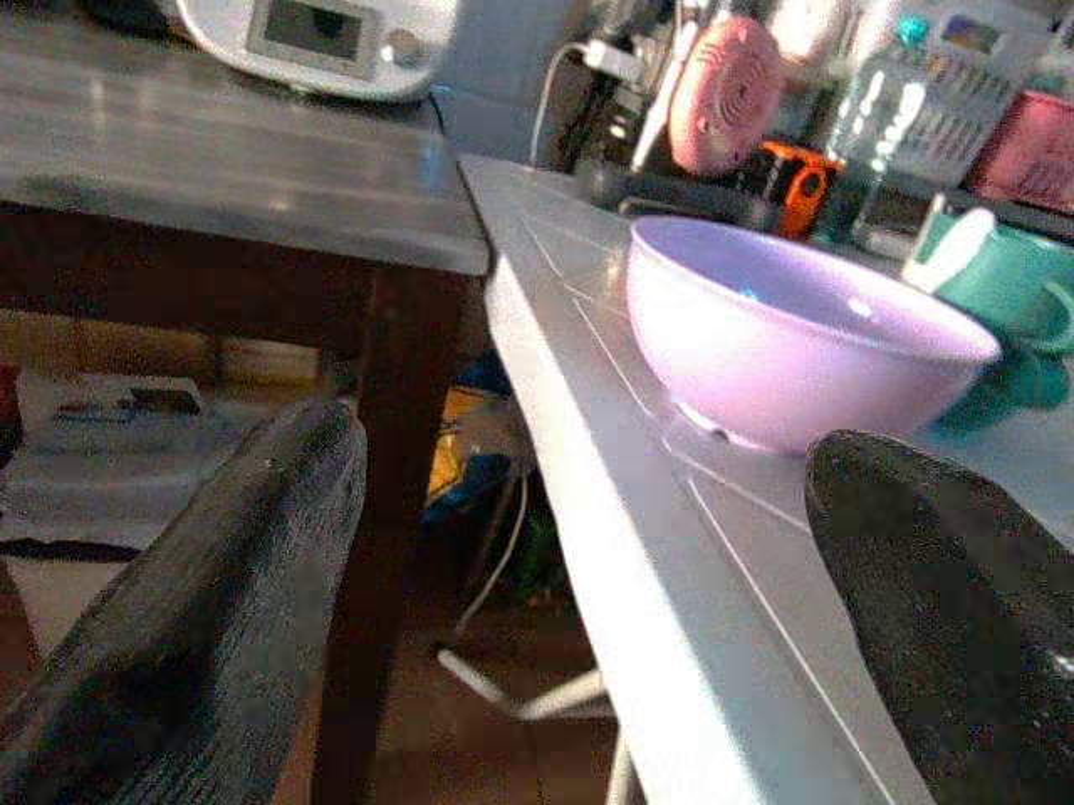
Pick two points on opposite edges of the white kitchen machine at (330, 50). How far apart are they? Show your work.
Actual size ~ 23.3 cm
Opposite edges: (207, 50), (447, 50)
Apparent size = 447 - 207 = 240 px
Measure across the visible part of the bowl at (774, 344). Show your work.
Actual size ~ 12.3 cm
Opposite edges: (630, 308), (962, 393)
Apparent size = sqrt((962 - 630)**2 + (393 - 308)**2) = 343 px
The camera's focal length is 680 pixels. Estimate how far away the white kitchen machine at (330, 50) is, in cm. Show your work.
Distance from the camera = focal length * actual size / apparent size = 680 * 23.3 / 240 = 66.0 cm
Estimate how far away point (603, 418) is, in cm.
26.3
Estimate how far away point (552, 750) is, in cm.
91.5
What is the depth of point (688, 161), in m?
0.694
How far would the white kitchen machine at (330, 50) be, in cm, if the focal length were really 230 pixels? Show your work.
Distance from the camera = focal length * actual size / apparent size = 230 * 23.3 / 240 = 22.3 cm
